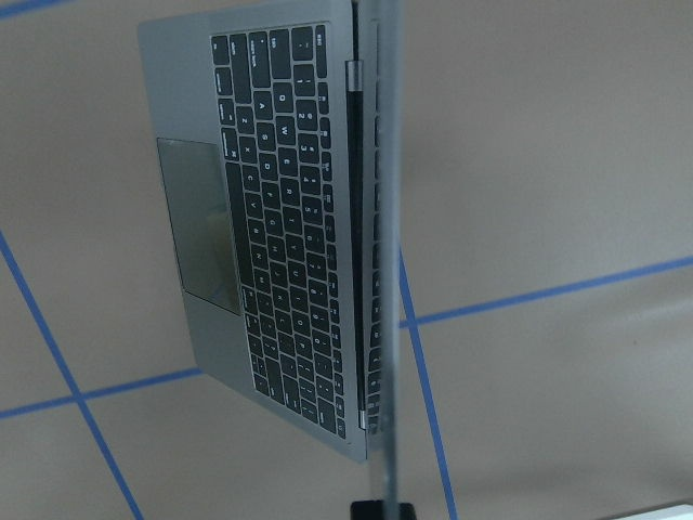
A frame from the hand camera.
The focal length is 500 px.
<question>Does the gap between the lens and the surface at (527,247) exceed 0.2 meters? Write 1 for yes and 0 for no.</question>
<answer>1</answer>
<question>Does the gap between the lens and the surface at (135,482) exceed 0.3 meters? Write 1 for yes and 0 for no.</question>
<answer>1</answer>
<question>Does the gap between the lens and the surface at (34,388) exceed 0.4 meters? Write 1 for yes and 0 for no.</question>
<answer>1</answer>
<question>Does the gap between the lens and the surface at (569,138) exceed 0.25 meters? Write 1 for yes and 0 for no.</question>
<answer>1</answer>
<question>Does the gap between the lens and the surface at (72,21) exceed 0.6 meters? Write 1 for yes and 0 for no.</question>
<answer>0</answer>
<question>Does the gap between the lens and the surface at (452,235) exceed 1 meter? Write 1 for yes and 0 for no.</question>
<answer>0</answer>
